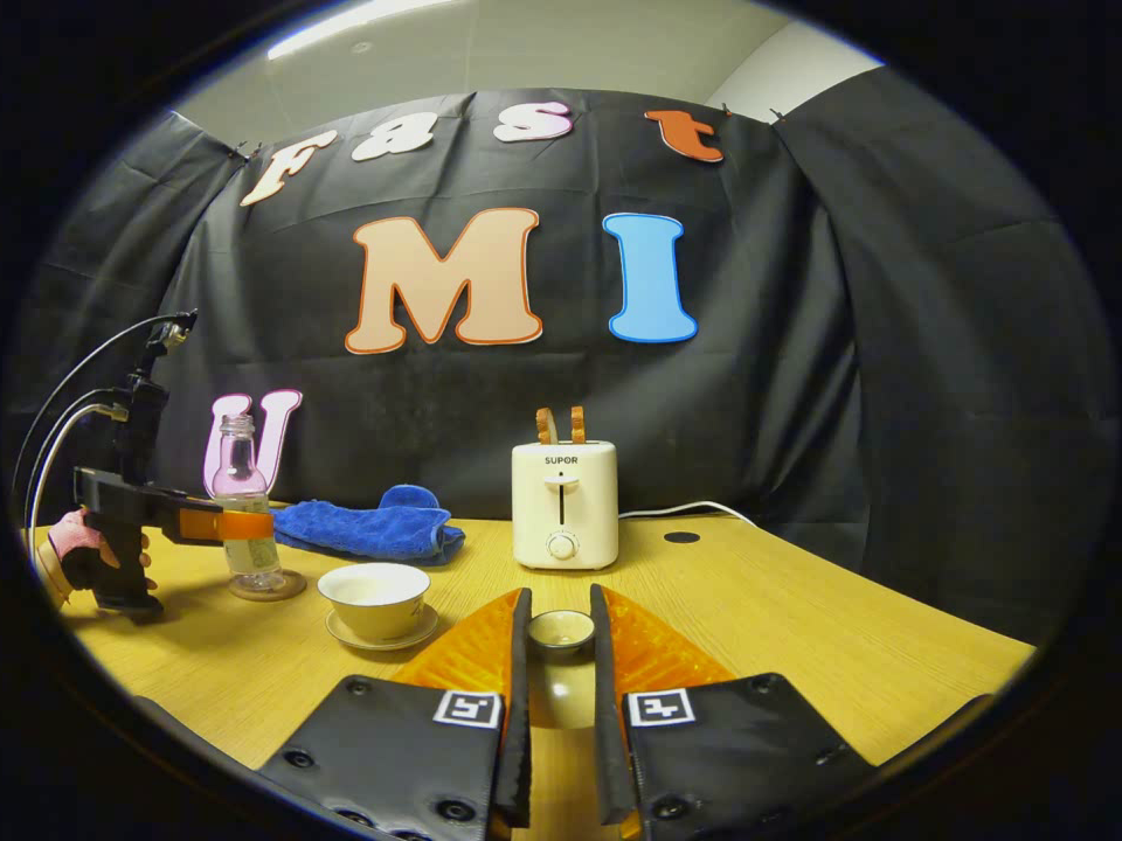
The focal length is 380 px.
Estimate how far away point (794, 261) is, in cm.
59.2
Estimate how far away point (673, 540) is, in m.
0.523
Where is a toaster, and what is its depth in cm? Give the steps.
Position in the image: (566, 506)
Opposite edges: (512, 506), (617, 503)
Size in pixels = √((617 - 512)² + (506 - 503)²) = 105 px
True size ≈ 12.4 cm
Distance from the camera = focal length × true size / size in pixels = 380 × 12.4 / 105 = 44.9 cm
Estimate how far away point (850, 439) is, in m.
0.546
